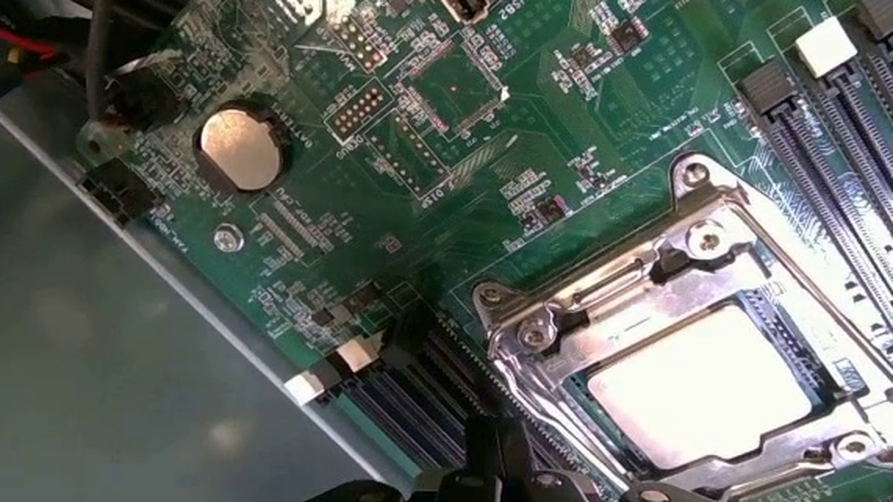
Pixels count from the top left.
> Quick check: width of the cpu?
About 4.2 cm
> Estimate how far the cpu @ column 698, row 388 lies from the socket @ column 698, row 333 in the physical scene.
About 1.6 cm
